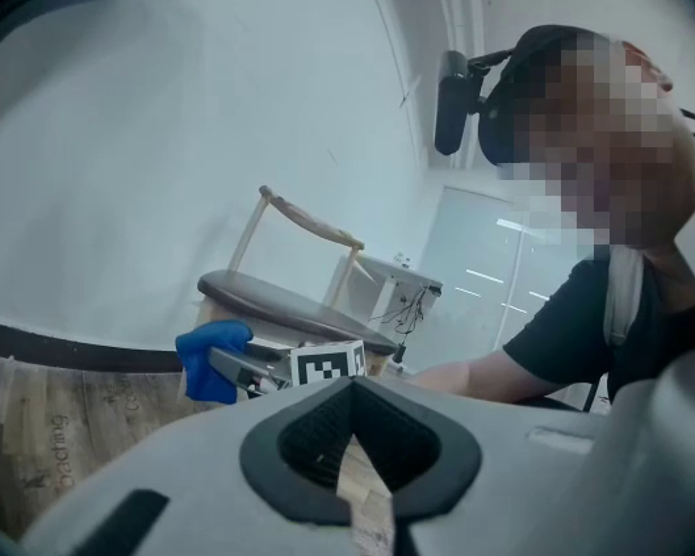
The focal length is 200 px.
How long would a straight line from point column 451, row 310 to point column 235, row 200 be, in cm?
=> 214.5 cm
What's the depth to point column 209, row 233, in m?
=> 0.530 m
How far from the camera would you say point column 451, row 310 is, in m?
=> 1.993 m
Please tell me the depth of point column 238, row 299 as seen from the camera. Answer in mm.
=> 241 mm
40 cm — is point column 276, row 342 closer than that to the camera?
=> yep
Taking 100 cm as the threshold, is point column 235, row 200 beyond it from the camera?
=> nope
